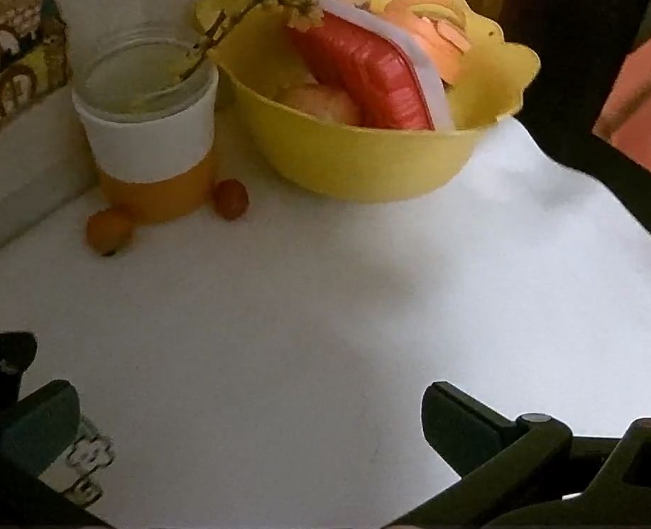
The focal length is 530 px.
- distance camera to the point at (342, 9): 30.4 centimetres
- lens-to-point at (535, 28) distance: 49.9 centimetres
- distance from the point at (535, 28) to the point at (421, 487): 47.2 centimetres
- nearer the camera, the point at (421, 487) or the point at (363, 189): the point at (421, 487)
